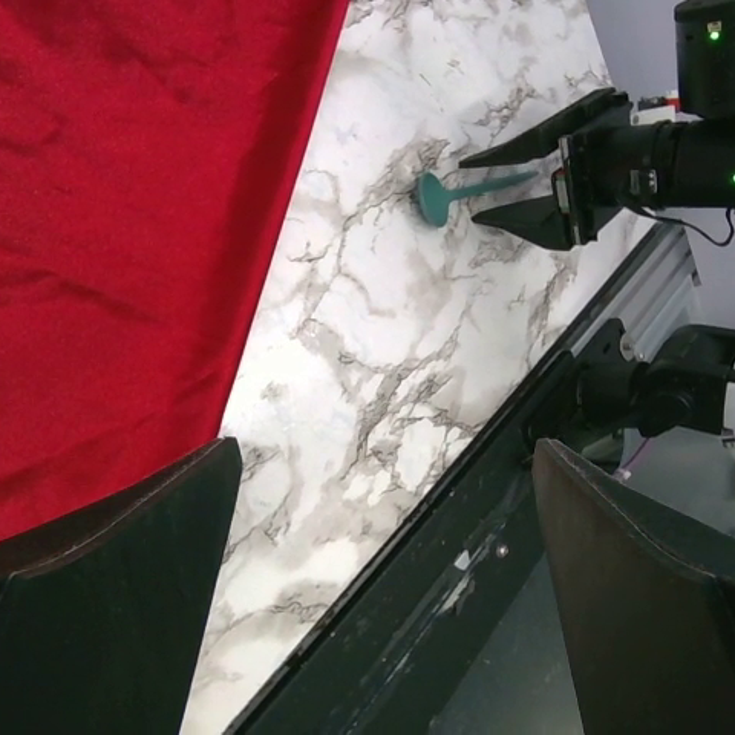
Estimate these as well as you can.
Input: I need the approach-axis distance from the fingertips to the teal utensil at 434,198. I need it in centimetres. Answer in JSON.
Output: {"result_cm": 31}
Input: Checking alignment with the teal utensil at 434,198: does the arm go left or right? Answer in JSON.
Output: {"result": "right"}
